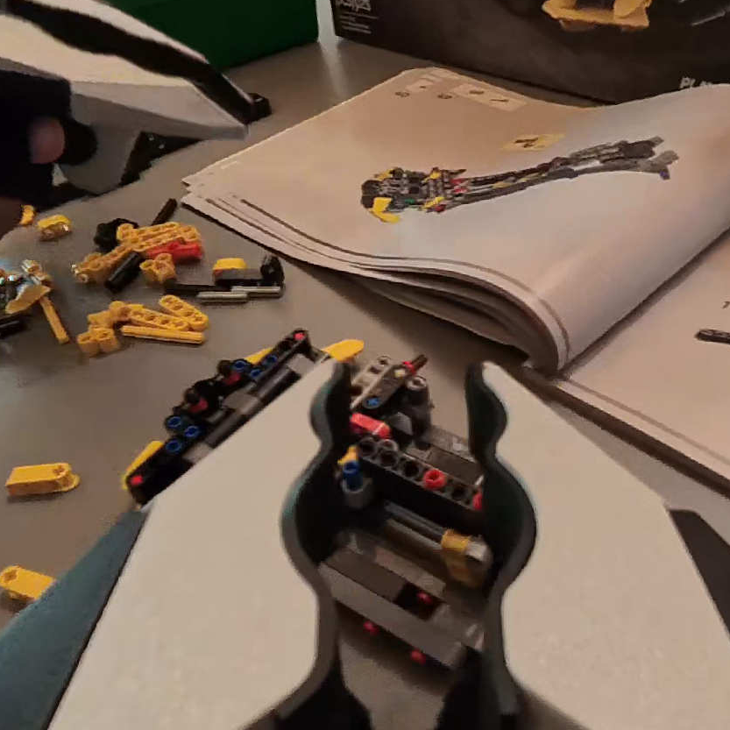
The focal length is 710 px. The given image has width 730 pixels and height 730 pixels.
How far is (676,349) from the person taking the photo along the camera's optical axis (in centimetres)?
26.3

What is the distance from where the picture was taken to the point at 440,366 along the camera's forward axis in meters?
0.282

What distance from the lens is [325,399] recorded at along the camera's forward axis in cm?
12.1

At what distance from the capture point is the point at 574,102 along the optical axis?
1.453 ft

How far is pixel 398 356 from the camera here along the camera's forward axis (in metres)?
0.290

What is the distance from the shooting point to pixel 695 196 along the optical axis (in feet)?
0.947

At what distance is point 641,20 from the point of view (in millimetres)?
390

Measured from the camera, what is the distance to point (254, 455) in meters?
0.106

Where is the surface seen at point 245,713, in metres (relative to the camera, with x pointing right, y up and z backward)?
(-0.011, -0.034, -0.066)

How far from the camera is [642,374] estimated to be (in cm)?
25.6
